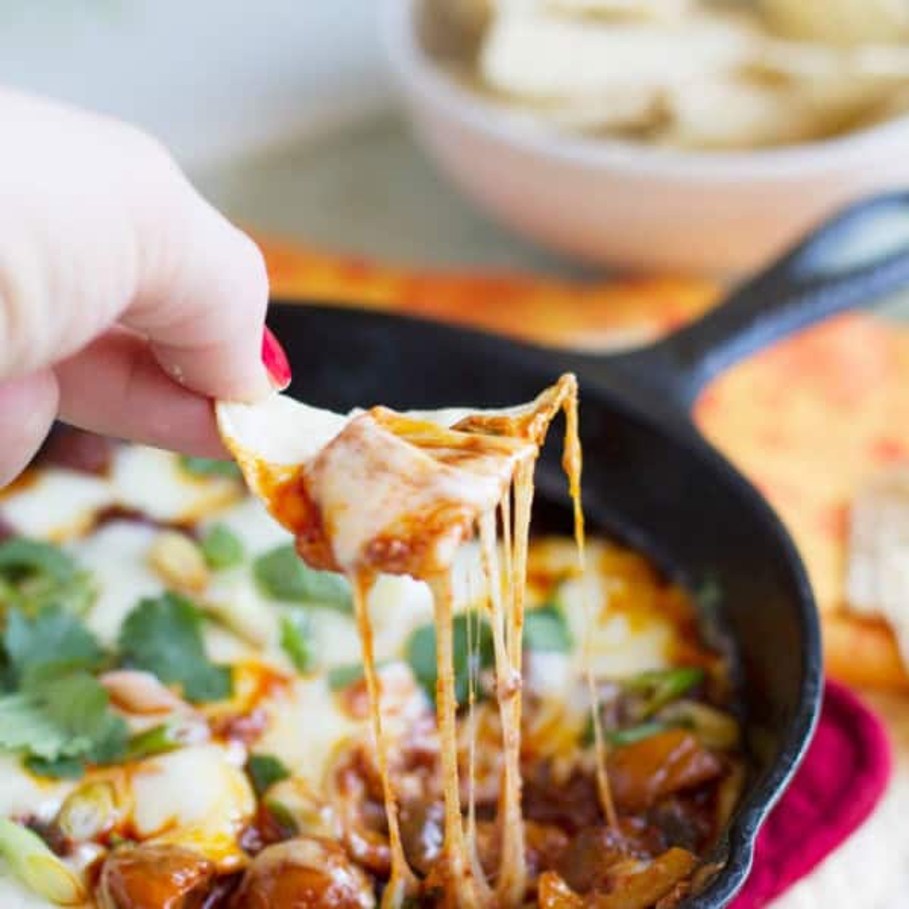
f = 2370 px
the cilantro leaf at (173,647) major axis length - 27 mm
the cilantro leaf at (173,647) camera range - 506 mm
